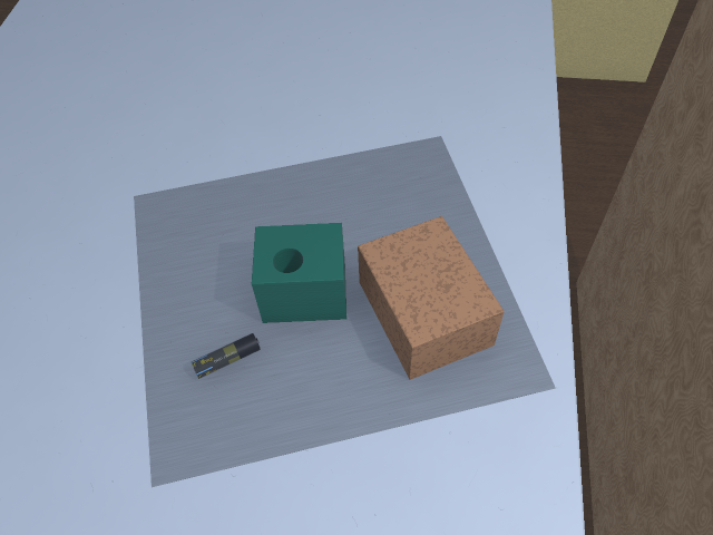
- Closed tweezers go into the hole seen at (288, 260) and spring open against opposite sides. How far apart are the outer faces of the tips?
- Around 29 mm
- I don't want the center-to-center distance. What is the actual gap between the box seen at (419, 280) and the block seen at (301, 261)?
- Around 14 mm
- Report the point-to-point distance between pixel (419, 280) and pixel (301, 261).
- Around 118 mm
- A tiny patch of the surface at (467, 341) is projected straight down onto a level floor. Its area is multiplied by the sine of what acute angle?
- Around 0°
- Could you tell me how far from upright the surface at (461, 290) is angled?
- Around 90°
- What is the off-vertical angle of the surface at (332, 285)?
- Around 1°
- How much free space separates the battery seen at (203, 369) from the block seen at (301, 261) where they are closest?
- Around 19 mm
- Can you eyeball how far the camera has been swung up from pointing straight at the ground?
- Around 35°
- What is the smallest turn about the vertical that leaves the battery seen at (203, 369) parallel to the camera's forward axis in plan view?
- Around 64°
